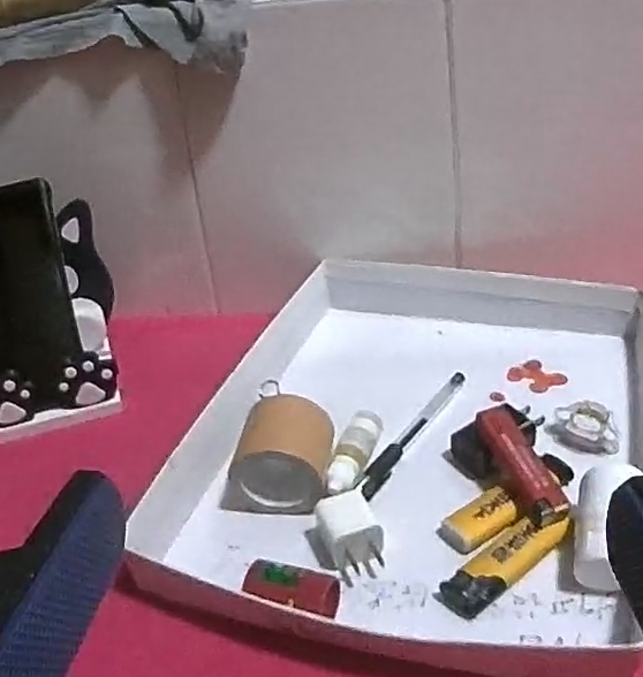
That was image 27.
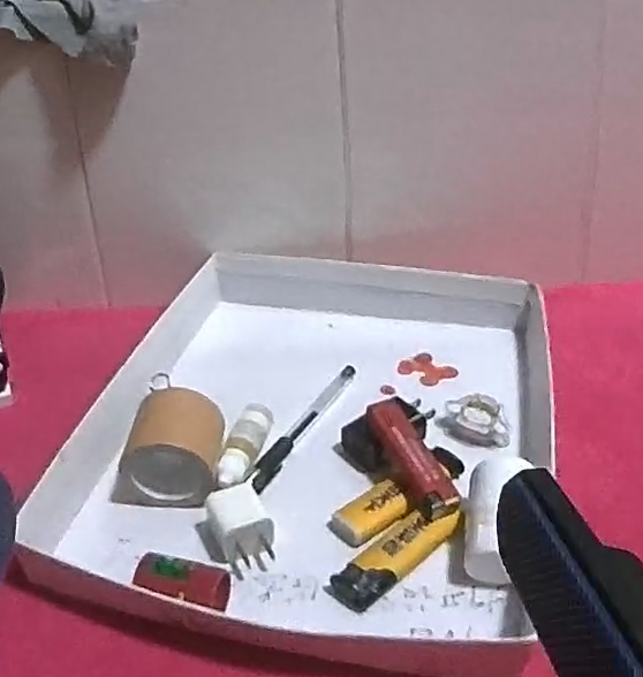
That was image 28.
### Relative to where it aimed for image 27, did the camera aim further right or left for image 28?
Right.

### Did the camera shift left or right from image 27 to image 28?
Right.

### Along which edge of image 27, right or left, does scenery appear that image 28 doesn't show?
Left.

